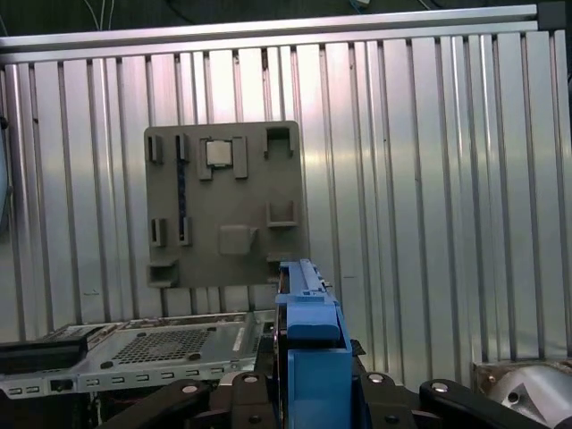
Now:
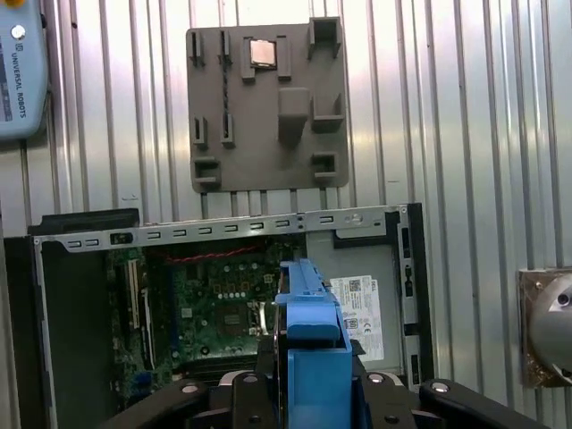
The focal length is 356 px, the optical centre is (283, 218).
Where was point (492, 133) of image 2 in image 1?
[448, 228]
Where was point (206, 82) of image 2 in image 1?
[164, 181]
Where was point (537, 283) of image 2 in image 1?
[490, 377]
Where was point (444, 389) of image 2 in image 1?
on the gripper
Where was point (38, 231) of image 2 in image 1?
out of view
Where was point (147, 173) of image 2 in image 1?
[107, 268]
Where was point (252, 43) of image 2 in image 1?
[208, 144]
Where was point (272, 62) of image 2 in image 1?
[228, 162]
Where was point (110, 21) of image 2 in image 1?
[70, 119]
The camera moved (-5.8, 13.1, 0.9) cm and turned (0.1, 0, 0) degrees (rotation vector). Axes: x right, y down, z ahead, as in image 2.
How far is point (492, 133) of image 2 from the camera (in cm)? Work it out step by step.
Match in image 1: (448, 228)
Lens distortion: small
With the camera's turn undone = (448, 228) rotated by (-0.1, 0, 0) degrees = (448, 229)
Shift in y = 229 - 133 = 96 px
Pixels from centre = 229 - 218 = 11 px
Depth = (focal length * move down - pixels from centre * move ahead) / shift = (356 * 13.1 - 11 * 0.9) / 96 = (4663.6 - 9.9) / 96 = 4653.7 / 96 = 48.5 cm
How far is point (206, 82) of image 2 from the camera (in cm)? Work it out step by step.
Match in image 1: (164, 181)
Lens distortion: small
With the camera's turn undone = (164, 181) rotated by (-0.1, 0, 0) degrees = (164, 182)
Shift in y = 182 - 82 = 100 px
Pixels from centre = 182 - 218 = -36 px
Depth = (focal length * move down - pixels from centre * move ahead) / shift = (356 * 13.1 - (-36) * 0.9) / 100 = (4663.6 - (-32.4)) / 100 = 4696 / 100 = 47.0 cm
